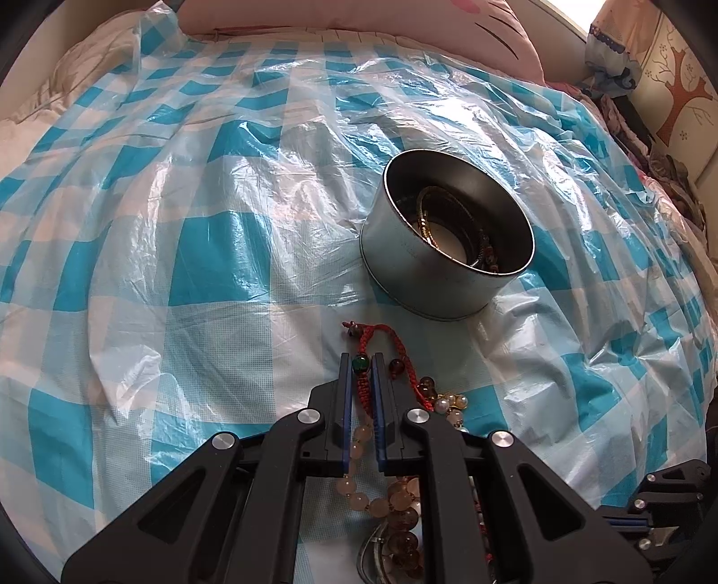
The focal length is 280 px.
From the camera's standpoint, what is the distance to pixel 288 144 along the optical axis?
0.187 meters

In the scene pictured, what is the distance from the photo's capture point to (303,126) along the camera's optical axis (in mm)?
199

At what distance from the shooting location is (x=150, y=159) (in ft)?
0.523

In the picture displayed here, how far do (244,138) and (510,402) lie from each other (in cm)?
25.2

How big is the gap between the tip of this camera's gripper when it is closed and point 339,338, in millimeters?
15

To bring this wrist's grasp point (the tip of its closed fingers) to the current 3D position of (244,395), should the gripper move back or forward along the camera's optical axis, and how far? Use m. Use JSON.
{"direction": "back", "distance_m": 0.025}

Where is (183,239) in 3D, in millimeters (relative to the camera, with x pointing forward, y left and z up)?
(131, 96, 29)

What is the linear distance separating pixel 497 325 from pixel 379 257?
3.38 inches

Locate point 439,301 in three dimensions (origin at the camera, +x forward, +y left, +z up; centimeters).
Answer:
(13.8, -4.2, -0.4)

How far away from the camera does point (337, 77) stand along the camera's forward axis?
0.325 meters

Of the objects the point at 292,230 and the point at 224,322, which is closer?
the point at 224,322

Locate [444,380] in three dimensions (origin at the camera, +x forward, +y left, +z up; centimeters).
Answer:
(13.0, -4.4, -4.4)

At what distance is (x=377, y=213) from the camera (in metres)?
0.138

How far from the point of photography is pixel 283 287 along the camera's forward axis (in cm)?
13.4

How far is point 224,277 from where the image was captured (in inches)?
4.97

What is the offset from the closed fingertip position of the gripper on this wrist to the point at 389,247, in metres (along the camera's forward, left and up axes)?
(0.003, -0.016, 0.057)

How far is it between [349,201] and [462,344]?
0.115 m

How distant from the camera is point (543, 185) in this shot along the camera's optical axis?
207 mm

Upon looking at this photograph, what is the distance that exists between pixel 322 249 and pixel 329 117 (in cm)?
15.1

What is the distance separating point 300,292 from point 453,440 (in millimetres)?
98

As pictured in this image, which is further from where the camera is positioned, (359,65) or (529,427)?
(359,65)

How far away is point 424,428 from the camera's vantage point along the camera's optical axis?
7.1 centimetres

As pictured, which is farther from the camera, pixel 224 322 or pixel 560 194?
pixel 560 194

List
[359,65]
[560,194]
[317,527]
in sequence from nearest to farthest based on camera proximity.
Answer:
[317,527], [560,194], [359,65]

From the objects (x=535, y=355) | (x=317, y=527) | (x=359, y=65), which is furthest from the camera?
(x=359, y=65)

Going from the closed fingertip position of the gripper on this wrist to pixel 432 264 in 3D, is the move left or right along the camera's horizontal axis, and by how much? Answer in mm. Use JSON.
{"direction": "right", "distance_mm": 34}

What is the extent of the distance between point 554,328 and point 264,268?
190 mm
